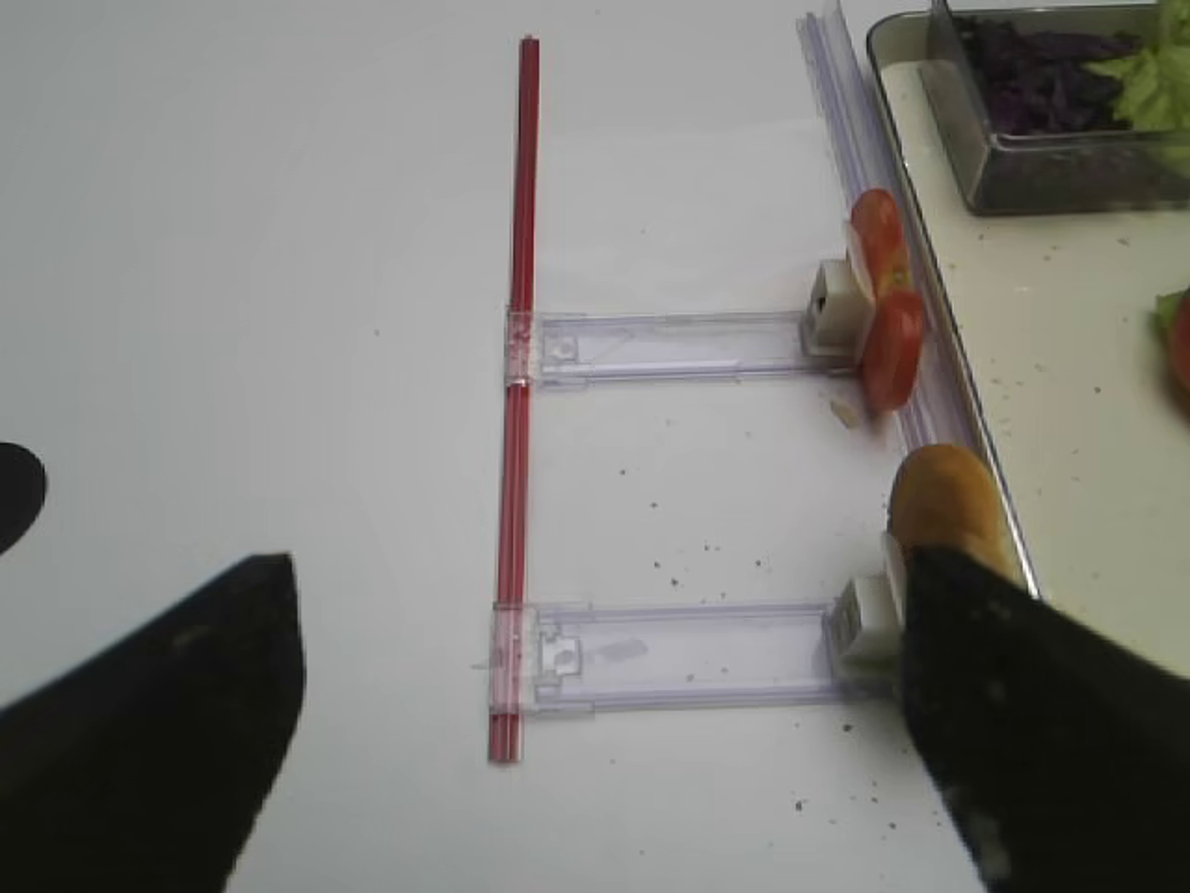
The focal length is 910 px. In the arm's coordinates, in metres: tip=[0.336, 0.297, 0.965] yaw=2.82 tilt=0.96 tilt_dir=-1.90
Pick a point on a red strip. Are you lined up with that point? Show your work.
Red strip: at (510, 575)
Spot straight below the gripper: (595, 839)
Gap right in the picture ≈ -0.028 m
Gap up in the picture ≈ 0.082 m
Picture right, in the arm's axes = (cos(yaw), sin(yaw)) = (cos(2.82), sin(2.82)) = (-0.949, 0.316)
Picture up, in the arm's axes = (-sin(yaw), cos(yaw)) = (-0.316, -0.949)
Move = gap right × picture right + gap up × picture up = -0.028 × (-0.949, 0.316) + 0.082 × (-0.316, -0.949) = (0.001, -0.087) m
Target = tip + move = (0.336, 0.297) + (0.001, -0.087) = (0.337, 0.210) m
Distance to move = √(0.001² + (-0.087)²) = 0.087 m
Lined up (within 0.02 m)? 0.087 ≥ 0.02, so no
